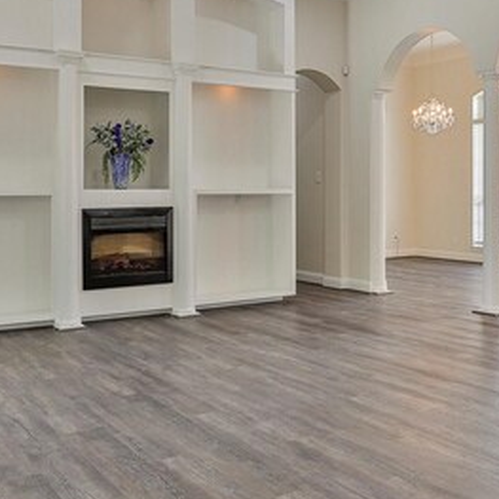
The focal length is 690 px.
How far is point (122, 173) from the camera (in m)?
6.660
